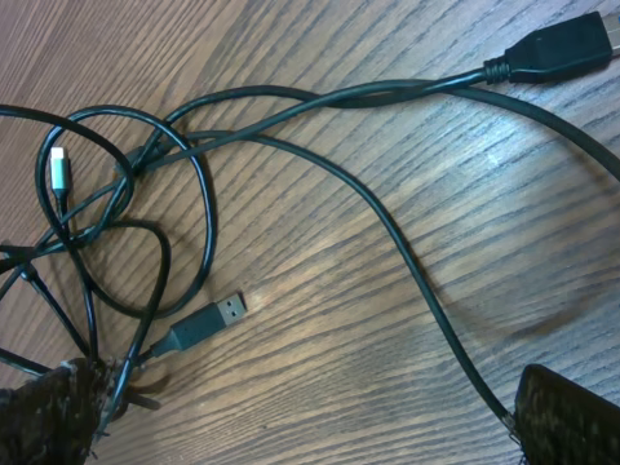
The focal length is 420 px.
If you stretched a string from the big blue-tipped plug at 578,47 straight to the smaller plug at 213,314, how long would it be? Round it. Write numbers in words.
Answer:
Twenty centimetres
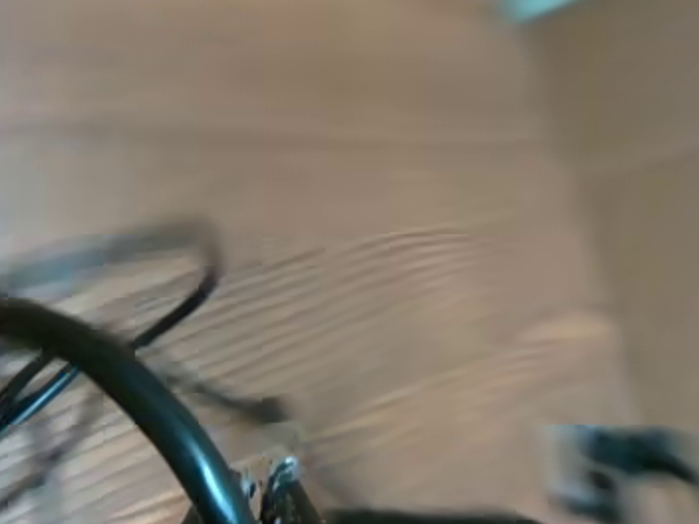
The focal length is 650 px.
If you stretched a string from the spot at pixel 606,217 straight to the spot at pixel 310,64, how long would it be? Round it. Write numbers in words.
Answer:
Forty-eight centimetres
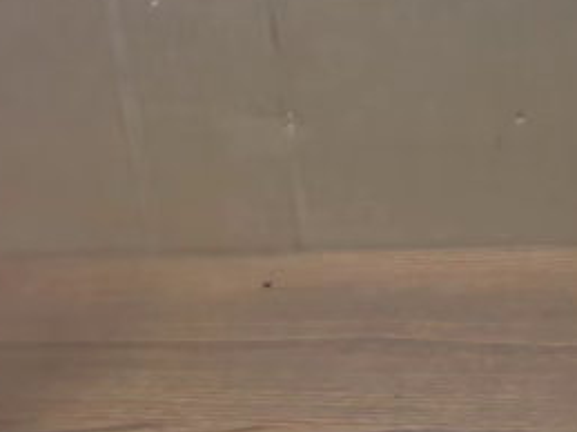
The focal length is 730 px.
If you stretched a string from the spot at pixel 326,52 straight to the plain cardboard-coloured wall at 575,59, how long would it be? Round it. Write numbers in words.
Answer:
Twenty centimetres
